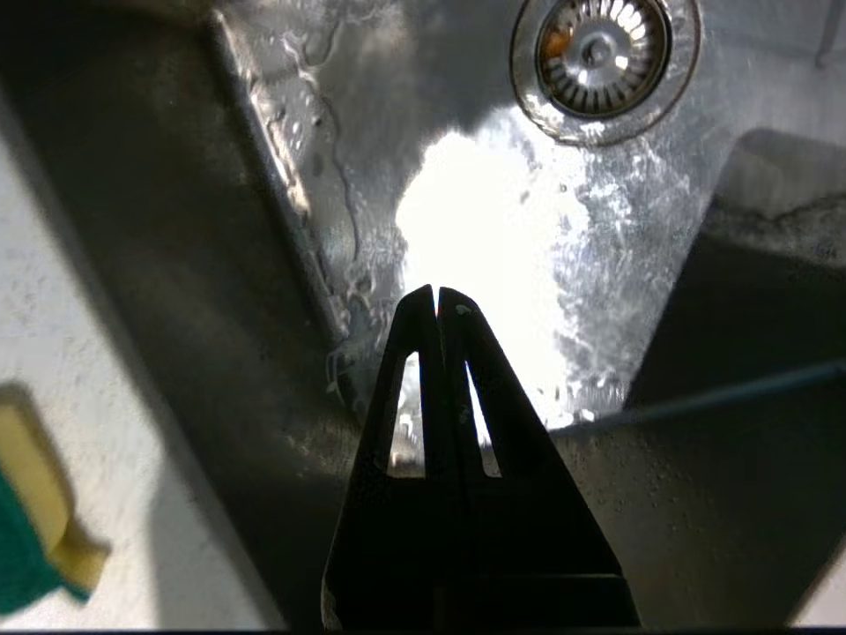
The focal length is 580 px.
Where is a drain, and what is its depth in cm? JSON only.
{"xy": [604, 51], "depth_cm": 37.6}
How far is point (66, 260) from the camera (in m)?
0.21
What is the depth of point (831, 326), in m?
0.41
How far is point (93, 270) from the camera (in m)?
0.21
